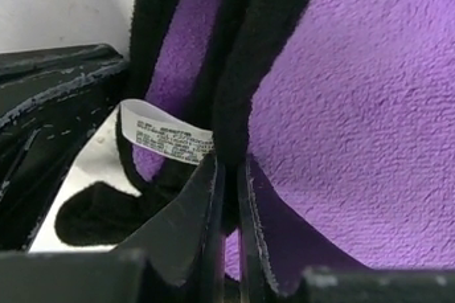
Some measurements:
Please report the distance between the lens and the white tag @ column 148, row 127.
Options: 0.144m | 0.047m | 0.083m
0.144m
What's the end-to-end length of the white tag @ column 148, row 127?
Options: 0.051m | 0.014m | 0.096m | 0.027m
0.027m
